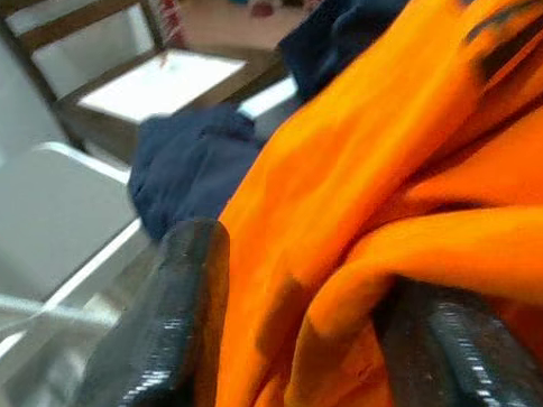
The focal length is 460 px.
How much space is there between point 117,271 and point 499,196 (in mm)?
658

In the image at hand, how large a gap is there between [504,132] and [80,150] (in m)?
1.131

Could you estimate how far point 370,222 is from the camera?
0.280 ft

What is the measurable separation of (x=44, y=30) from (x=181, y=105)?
14.37 inches

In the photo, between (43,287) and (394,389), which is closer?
(394,389)

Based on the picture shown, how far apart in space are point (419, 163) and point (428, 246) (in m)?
0.017

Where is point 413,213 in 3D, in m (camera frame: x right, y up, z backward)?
(0.025, -0.002, -0.081)

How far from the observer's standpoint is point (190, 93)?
940 millimetres

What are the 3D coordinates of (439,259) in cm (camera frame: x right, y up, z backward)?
(2.5, -0.8, -6.8)

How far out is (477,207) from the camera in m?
0.076

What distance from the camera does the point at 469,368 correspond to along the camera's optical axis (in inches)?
2.35

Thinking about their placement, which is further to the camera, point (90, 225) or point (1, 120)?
point (1, 120)

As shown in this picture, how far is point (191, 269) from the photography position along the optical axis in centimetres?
7.5

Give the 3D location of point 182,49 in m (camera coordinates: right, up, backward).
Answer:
(-0.218, 0.375, -1.129)

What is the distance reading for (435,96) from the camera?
0.074 metres

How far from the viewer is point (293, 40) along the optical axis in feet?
1.170

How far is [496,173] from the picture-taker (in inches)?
2.98

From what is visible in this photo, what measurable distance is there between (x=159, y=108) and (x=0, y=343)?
0.525m

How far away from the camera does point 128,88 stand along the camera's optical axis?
1014 mm

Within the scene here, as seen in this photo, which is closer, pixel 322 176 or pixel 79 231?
pixel 322 176

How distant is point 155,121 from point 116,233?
35.7 cm

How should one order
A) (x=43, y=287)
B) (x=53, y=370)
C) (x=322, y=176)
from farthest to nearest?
(x=53, y=370) → (x=43, y=287) → (x=322, y=176)

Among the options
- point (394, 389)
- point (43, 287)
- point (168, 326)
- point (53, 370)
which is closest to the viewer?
point (168, 326)
